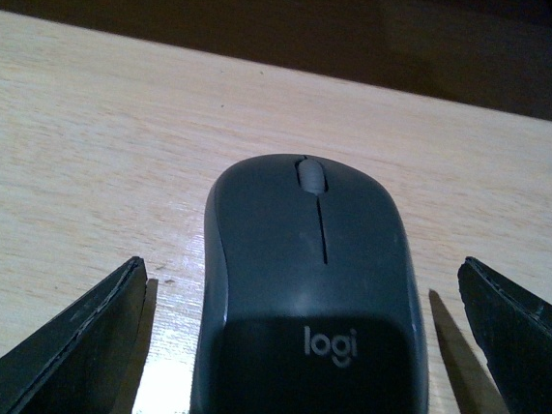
Prompt: What distance separates the dark grey mouse at (311,279) from the camera?
Response: 9 centimetres

